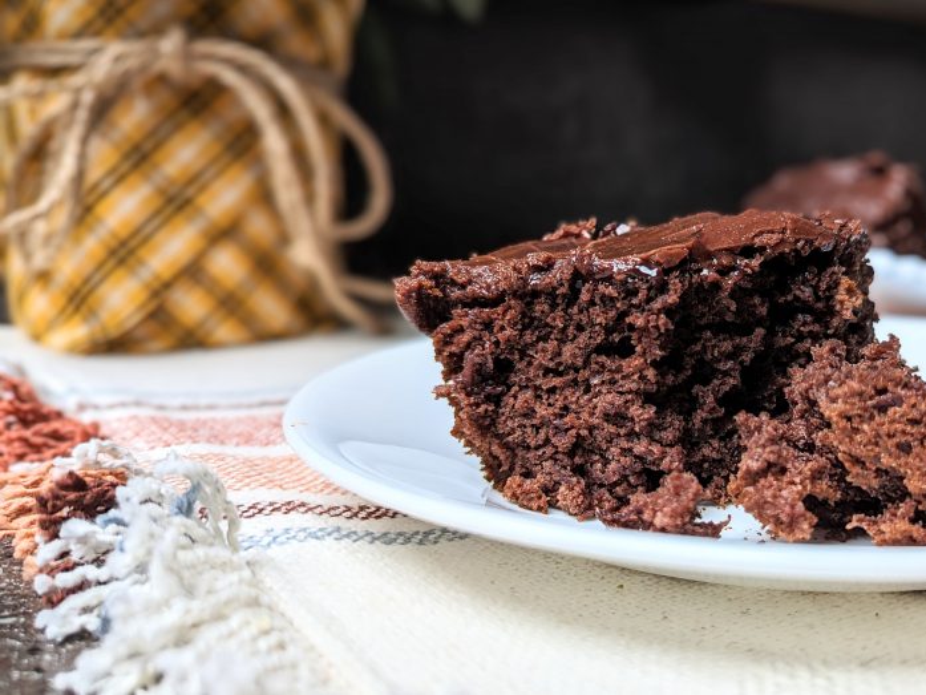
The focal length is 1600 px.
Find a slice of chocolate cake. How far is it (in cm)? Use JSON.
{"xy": [634, 354], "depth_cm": 24.5}
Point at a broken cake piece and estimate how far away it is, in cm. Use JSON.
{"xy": [904, 459], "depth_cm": 21.8}
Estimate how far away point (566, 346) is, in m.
0.245
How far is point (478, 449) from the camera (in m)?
0.250
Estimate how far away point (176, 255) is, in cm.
36.6
